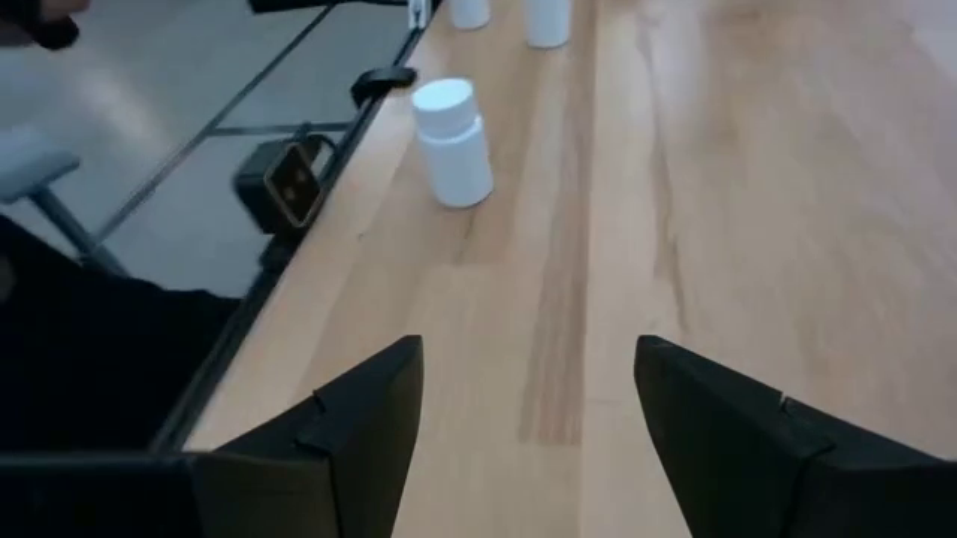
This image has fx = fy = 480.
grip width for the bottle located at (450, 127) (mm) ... 39
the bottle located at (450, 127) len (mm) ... 79
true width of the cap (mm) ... 35
